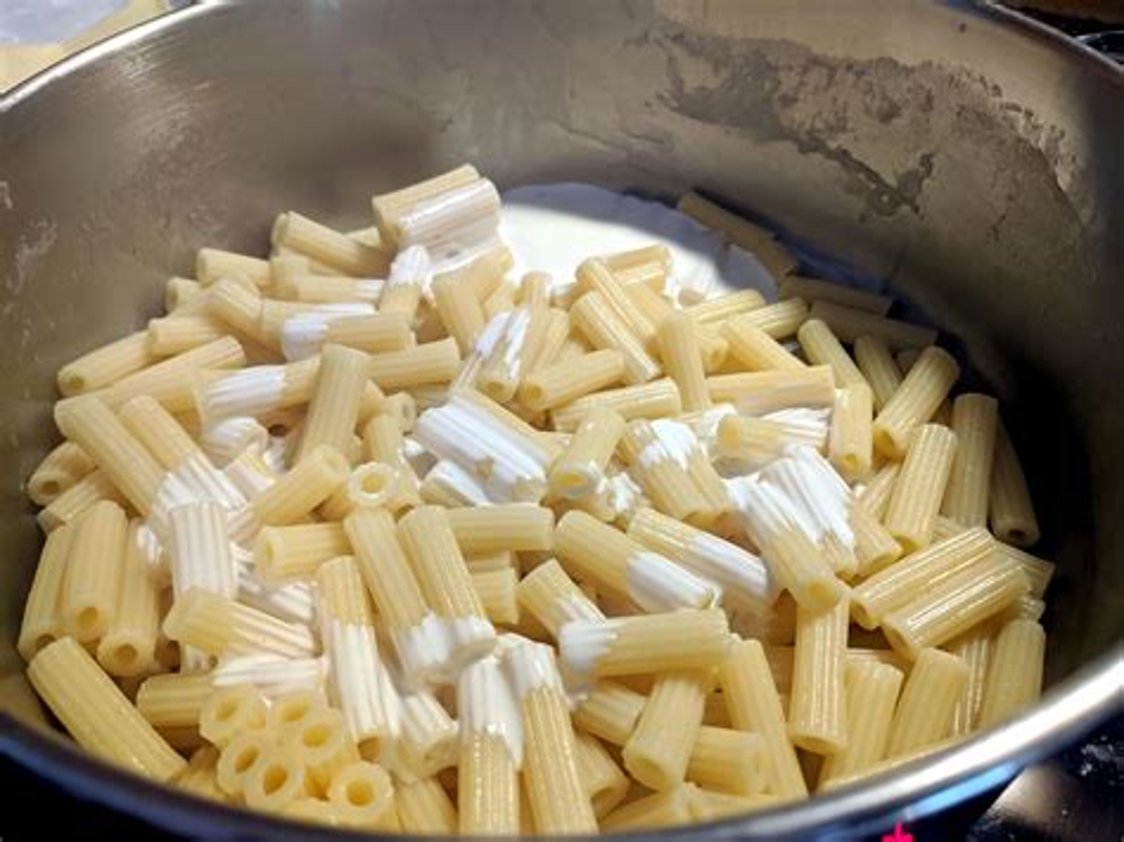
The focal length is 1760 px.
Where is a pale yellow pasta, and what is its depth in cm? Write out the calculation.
Pixel: (548, 743)
Endpoints: (527, 643), (567, 831)
Size in pixels = √((567 - 527)² + (831 - 643)²) = 192 px
True size ≈ 4.4 cm
Depth = focal length × true size / size in pixels = 1760 × 4.4 / 192 = 40.3 cm
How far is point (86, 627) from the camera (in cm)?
44.0
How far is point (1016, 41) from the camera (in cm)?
52.2
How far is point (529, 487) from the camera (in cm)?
46.8
